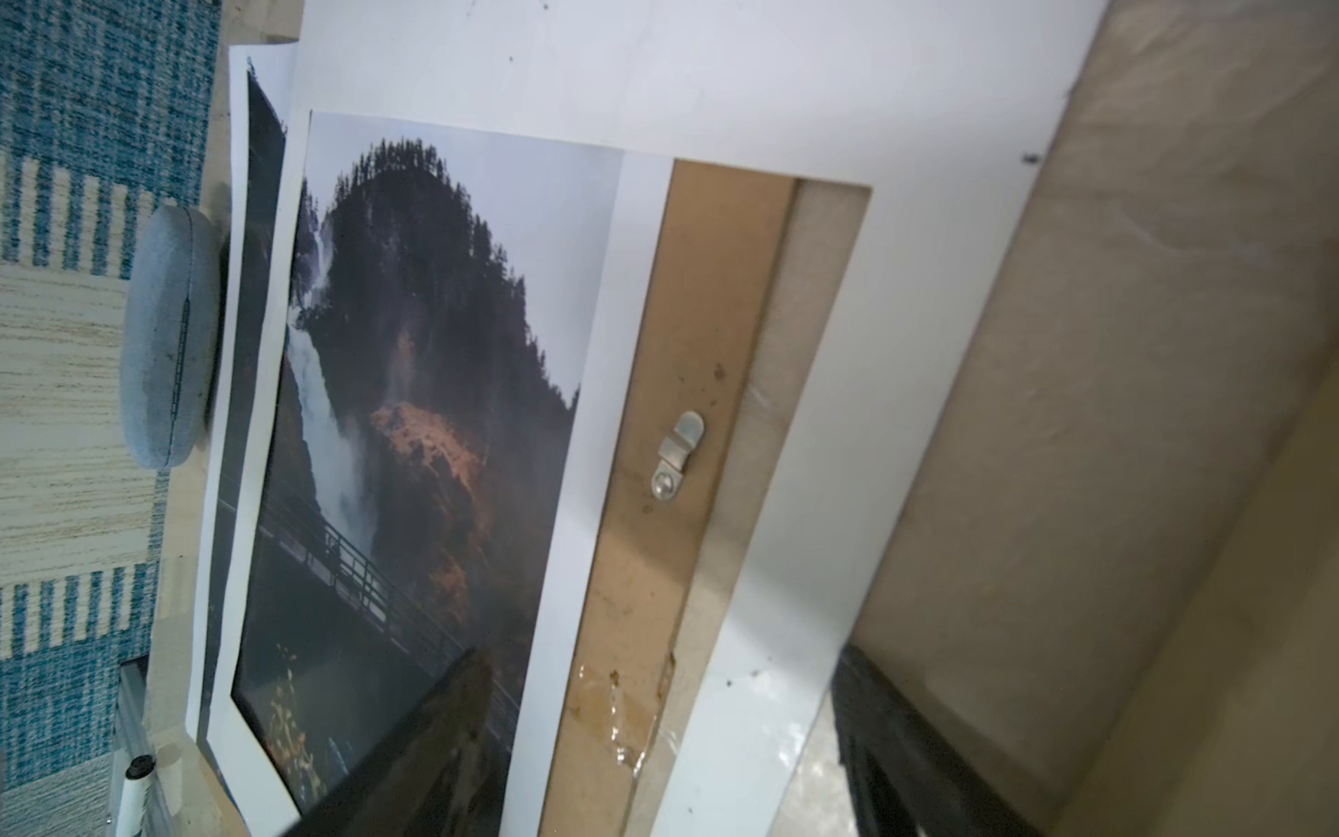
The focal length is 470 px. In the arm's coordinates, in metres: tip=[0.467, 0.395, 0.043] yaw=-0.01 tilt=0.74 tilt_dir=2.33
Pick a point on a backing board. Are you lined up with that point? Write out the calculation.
Backing board: pixel (667, 363)
Spot straight below the gripper: (706, 640)
Offset right in the image ≈ -0.009 m
Offset up in the image ≈ 0.063 m
Image right, in the arm's axes = (cos(yaw), sin(yaw)) = (cos(-0.01), sin(-0.01)) = (1.000, -0.010)
Image up, in the arm's axes = (-sin(yaw), cos(yaw)) = (0.010, 1.000)
Move = offset right × image right + offset up × image up = -0.009 × (1.000, -0.010) + 0.063 × (0.010, 1.000) = (-0.008, 0.063) m
Target = tip + move = (0.467, 0.395) + (-0.008, 0.063) = (0.459, 0.458) m
Distance to move = √((-0.008)² + 0.063²) = 0.064 m
Lined up (within 0.02 m)? 0.064 ≥ 0.02, so no
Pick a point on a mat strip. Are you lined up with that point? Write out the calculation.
Mat strip: pixel (797, 508)
Spot straight below the gripper: (706, 640)
Offset right in the image ≈ 0.023 m
Offset up in the image ≈ 0.031 m
Image right, in the arm's axes = (cos(yaw), sin(yaw)) = (cos(-0.01), sin(-0.01)) = (1.000, -0.010)
Image up, in the arm's axes = (-sin(yaw), cos(yaw)) = (0.010, 1.000)
Move = offset right × image right + offset up × image up = 0.023 × (1.000, -0.010) + 0.031 × (0.010, 1.000) = (0.023, 0.031) m
Target = tip + move = (0.467, 0.395) + (0.023, 0.031) = (0.490, 0.426) m
Distance to move = √(0.023² + 0.031²) = 0.039 m
Lined up (within 0.02 m)? 0.039 ≥ 0.02, so no
